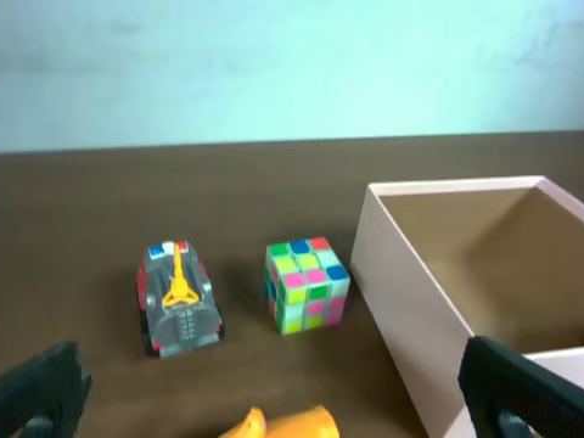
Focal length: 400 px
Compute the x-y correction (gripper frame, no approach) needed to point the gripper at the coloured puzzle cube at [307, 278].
Right by 2 cm, then down by 11 cm.
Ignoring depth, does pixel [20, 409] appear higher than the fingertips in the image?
No.
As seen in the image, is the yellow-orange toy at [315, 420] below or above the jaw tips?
Below.
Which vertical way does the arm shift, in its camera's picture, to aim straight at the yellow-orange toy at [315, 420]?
Down.
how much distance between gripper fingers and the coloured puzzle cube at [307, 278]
22 cm.
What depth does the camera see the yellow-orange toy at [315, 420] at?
22 cm.
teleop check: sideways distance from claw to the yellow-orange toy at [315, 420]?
Right by 2 cm.
